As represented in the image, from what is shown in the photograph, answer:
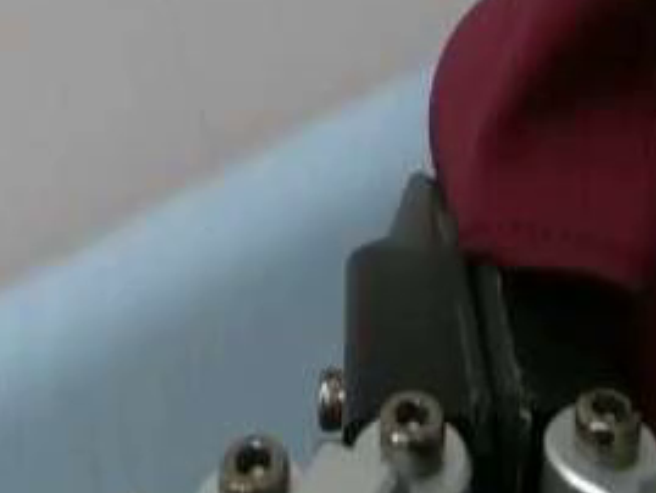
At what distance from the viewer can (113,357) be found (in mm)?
525

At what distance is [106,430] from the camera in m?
0.53

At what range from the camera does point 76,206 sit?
535mm

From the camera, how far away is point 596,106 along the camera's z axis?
0.12 meters

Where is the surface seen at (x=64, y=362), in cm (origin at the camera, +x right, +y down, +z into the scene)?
(-16.9, 5.6, 52.3)

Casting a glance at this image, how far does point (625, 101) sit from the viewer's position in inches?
4.90

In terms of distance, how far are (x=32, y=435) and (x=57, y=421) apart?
0.02 metres

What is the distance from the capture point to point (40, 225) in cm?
53.2

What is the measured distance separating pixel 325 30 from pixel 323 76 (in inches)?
0.95

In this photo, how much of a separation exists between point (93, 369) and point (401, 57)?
0.26 m

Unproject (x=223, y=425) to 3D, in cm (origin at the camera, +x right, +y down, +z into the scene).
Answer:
(-7.0, 9.1, 54.3)

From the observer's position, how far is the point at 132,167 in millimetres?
540

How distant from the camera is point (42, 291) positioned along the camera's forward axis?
0.53 meters

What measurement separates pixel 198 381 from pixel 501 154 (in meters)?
0.43

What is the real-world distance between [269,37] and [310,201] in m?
0.09

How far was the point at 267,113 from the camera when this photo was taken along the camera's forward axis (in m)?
0.55

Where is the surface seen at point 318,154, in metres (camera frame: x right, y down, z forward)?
(-0.006, -0.048, 0.556)
